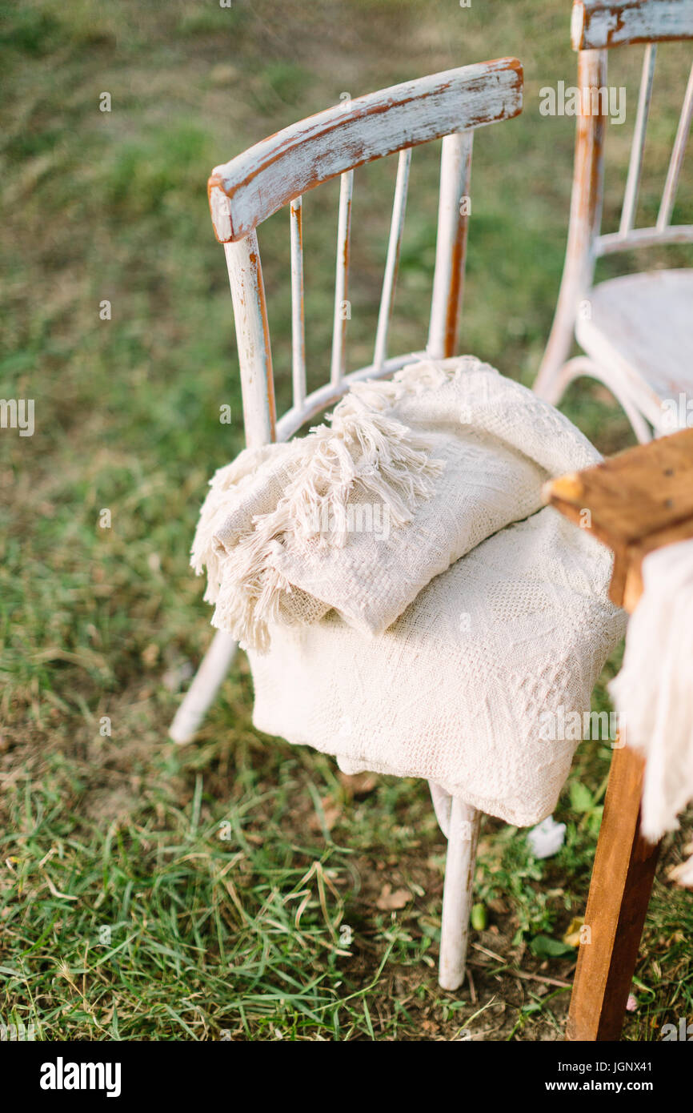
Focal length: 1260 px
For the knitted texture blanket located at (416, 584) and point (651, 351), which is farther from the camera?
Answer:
Point (651, 351).
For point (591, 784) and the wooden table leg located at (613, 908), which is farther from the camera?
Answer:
Point (591, 784).
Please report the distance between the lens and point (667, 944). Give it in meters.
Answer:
1.383 meters.
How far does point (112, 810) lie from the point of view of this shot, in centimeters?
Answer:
155.1 centimeters.
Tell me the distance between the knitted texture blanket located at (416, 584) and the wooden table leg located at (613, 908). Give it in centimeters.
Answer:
33.6 centimeters.
